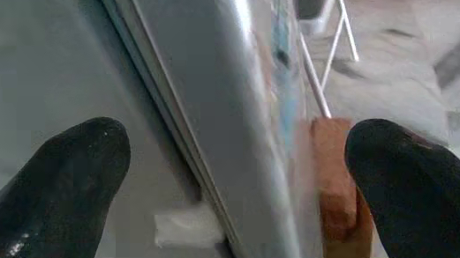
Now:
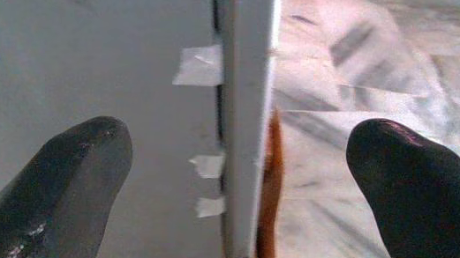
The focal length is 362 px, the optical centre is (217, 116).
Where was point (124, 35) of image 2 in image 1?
hidden
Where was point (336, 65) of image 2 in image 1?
[443, 86]
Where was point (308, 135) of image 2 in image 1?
hidden
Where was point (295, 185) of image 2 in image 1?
hidden
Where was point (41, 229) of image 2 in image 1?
on the gripper
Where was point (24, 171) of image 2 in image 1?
on the gripper
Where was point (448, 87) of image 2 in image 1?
out of view
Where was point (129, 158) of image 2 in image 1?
on the gripper
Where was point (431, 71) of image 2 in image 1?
out of view
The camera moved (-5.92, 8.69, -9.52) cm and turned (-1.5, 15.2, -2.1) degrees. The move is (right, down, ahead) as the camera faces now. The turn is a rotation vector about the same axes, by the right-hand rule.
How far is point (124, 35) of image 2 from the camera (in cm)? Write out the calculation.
Same point in image 1: hidden, so can't triangulate
Estimated depth ~ 22.6 cm
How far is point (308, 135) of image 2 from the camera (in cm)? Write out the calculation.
Same point in image 1: hidden, so can't triangulate
Estimated depth ~ 109.4 cm
